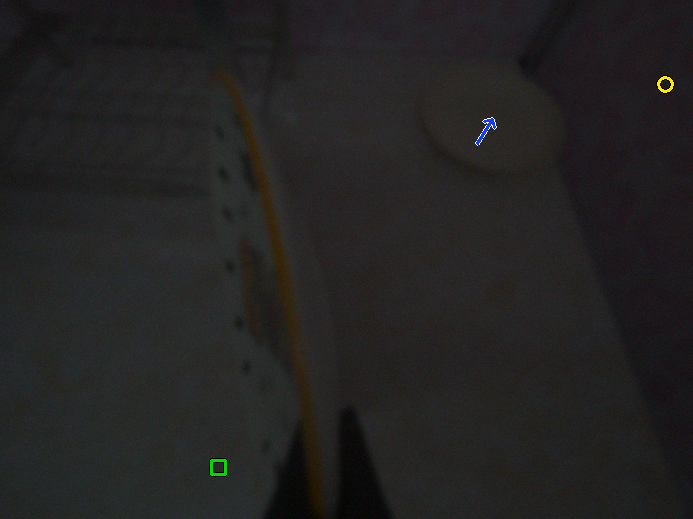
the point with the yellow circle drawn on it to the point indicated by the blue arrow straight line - 18 cm.
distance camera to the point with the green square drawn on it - 26 cm.
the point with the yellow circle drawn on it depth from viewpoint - 37 cm.
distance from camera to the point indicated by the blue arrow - 47 cm.
